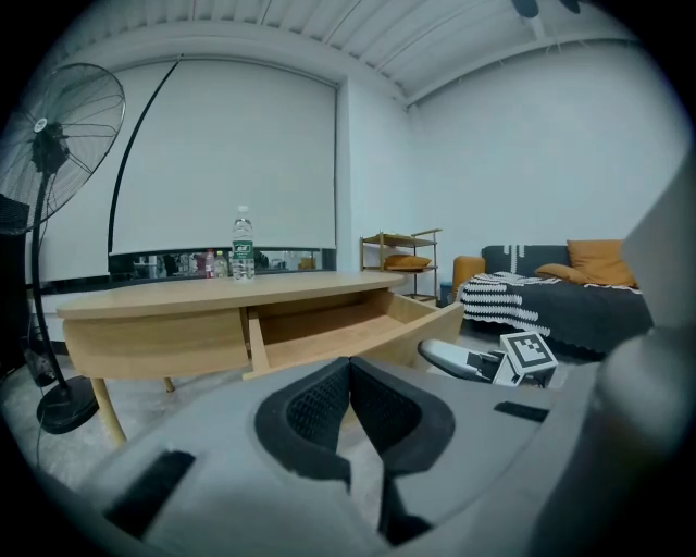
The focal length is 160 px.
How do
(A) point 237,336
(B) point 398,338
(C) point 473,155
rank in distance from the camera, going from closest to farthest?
(B) point 398,338 < (A) point 237,336 < (C) point 473,155

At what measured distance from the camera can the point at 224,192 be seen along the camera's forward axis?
0.918 m

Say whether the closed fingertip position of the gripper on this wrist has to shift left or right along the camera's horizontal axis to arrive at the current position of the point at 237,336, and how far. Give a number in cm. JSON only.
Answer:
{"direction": "left", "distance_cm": 20.6}

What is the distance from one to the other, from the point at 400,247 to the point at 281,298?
153.6cm

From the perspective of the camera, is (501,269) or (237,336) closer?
(237,336)

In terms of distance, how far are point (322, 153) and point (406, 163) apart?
97.1 centimetres

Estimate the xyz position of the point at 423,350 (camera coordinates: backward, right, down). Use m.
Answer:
(-0.204, 0.099, 0.100)

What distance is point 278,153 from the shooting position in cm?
109.4

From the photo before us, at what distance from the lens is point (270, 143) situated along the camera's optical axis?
104.0 cm

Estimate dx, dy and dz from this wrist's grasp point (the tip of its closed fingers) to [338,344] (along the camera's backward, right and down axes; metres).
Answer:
(-0.196, -0.031, 0.077)

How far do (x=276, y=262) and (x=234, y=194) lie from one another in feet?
2.147

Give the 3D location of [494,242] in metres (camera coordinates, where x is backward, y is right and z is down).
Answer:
(-1.281, 1.385, -0.342)

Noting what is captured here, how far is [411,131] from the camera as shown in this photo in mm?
1721

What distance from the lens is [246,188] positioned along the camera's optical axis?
1.001m

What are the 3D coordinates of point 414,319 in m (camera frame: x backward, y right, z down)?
(-0.378, 0.155, 0.102)

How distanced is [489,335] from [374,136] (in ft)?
6.709

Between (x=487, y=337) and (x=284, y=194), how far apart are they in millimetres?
1843

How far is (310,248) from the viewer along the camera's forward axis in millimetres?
1344

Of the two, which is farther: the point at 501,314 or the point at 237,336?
the point at 501,314

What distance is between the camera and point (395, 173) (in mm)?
1532

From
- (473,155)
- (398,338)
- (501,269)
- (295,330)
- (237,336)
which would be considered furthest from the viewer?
(473,155)

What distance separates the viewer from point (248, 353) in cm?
26.9

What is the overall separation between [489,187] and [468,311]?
131.4cm

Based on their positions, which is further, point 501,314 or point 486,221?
point 486,221

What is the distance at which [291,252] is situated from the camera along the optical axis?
1454 mm

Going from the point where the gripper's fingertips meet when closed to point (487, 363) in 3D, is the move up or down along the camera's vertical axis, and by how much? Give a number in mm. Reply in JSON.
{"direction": "down", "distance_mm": 55}

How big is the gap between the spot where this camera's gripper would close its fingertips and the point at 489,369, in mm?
177
